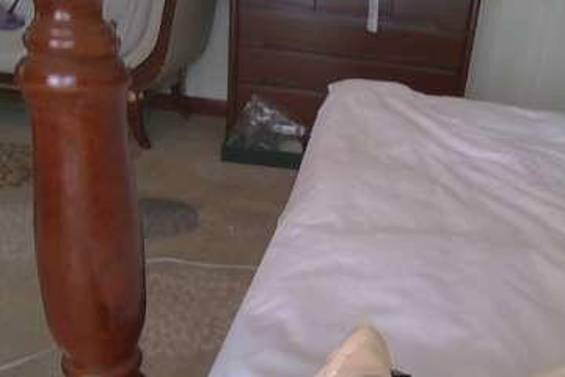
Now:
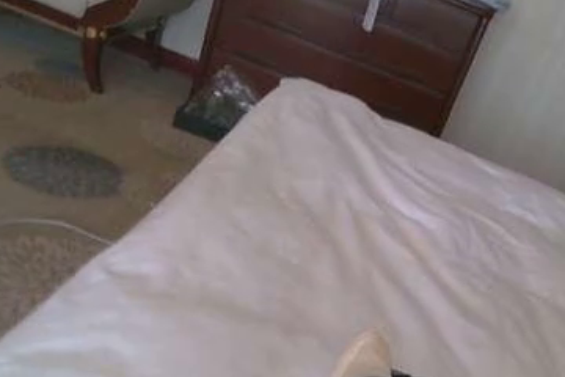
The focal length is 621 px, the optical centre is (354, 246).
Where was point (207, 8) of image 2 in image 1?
[224, 50]
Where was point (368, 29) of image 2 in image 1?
[373, 30]
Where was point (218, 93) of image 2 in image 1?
[254, 122]
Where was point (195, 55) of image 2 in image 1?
[220, 95]
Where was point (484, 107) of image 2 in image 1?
[493, 75]
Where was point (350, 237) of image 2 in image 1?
[450, 178]
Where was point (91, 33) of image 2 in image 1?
[132, 97]
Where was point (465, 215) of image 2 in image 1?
[526, 149]
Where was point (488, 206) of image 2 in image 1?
[541, 140]
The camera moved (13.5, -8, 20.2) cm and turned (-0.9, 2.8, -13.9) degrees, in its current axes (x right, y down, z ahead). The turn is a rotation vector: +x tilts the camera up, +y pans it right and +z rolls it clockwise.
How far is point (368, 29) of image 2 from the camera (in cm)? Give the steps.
Same point in image 1: (373, 30)
Lens distortion: small
With the camera's turn undone = (373, 30) rotated by (0.9, -2.8, 13.9) degrees = (396, 27)
Disparity in x = 396 - 368 = 28 px
Pixels from centre = 396 - 354 = 42 px
Depth = (focal length · move right - pixels from centre · move ahead) / disparity = (621 · 13.5 - 42 · 20.2) / 28 = (8383.5 - 848.4) / 28 = 7535.1 / 28 = 269.1 cm
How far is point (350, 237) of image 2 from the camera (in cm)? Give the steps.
Same point in image 1: (450, 178)
Lens distortion: small
With the camera's turn undone = (450, 178) rotated by (0.9, -2.8, 13.9) degrees = (434, 190)
Disparity in x = 434 - 350 = 84 px
Pixels from centre = 434 - 354 = 80 px
Depth = (focal length · move right - pixels from centre · move ahead) / disparity = (621 · 13.5 - 80 · 20.2) / 84 = (8383.5 - 1616) / 84 = 6767.5 / 84 = 80.6 cm
